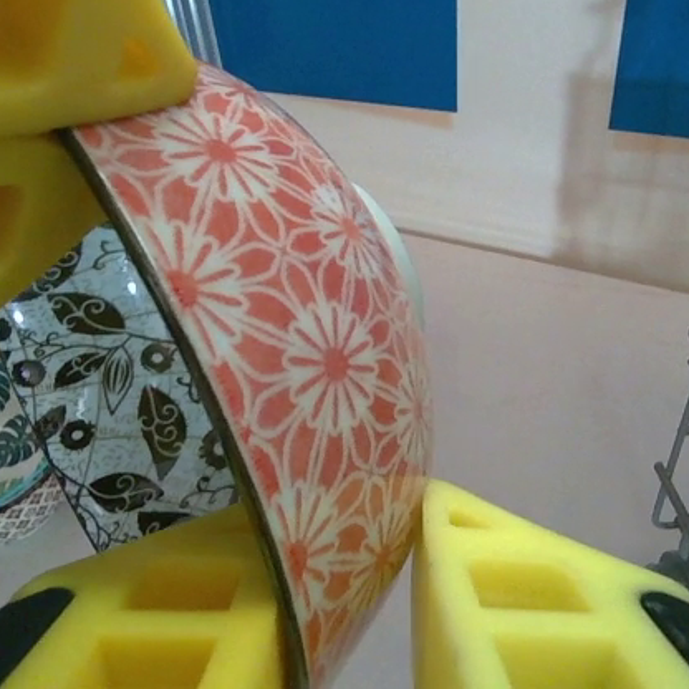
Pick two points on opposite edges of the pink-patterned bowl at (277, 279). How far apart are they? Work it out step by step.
Physical span: about 5.9 cm
Edges: (194, 95), (393, 579)
Span in pixels = sqrt((393 - 194)^2 + (579 - 95)^2) = 523 px
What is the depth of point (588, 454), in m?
0.41
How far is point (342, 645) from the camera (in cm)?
6.9
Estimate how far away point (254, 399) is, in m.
0.06
